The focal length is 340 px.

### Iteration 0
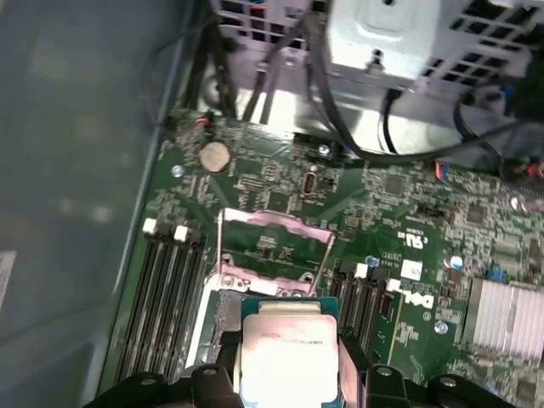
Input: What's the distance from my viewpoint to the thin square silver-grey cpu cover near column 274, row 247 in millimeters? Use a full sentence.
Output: Measured from the camera, the thin square silver-grey cpu cover near column 274, row 247 is 227 mm away.
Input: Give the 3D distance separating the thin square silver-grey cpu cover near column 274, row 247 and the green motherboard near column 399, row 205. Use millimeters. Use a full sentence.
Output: Going straight from the thin square silver-grey cpu cover near column 274, row 247 to the green motherboard near column 399, row 205 covers 90 mm.
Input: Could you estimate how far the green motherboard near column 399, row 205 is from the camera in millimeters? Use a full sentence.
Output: From the viewpoint of this photo, the green motherboard near column 399, row 205 is 228 mm away.

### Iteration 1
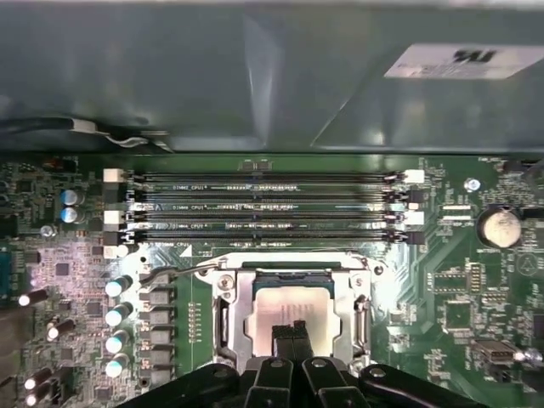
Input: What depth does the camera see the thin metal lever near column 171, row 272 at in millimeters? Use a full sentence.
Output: The camera is separated from the thin metal lever near column 171, row 272 by 178 mm.
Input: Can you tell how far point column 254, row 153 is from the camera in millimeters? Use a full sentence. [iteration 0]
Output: The estimated depth of point column 254, row 153 from the camera is 233 mm.
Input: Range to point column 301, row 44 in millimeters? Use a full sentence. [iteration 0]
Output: The range from the camera to point column 301, row 44 is 238 mm.
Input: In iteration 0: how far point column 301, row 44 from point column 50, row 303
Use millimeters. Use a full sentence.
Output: As the crow flies, point column 301, row 44 to point column 50, row 303 is 219 mm.
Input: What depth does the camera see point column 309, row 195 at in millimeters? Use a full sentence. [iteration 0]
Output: Point column 309, row 195 has a depth from the camera of 229 mm.
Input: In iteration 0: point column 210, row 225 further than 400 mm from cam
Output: No
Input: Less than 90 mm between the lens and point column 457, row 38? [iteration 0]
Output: No
